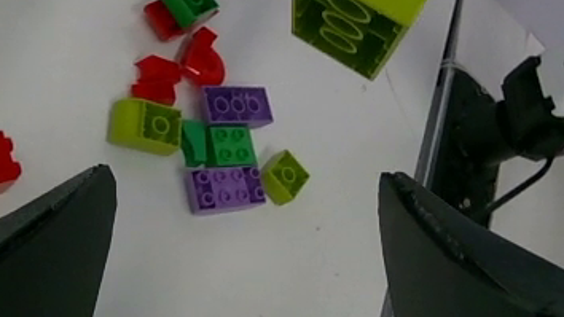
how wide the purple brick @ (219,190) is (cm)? 3.2 centimeters.
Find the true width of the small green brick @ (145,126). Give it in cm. 5.1 centimeters.
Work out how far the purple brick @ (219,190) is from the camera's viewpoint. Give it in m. 0.465 meters.
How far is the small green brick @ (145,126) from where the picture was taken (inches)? 17.7 inches.
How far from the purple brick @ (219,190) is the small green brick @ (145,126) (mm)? 72 millimeters.
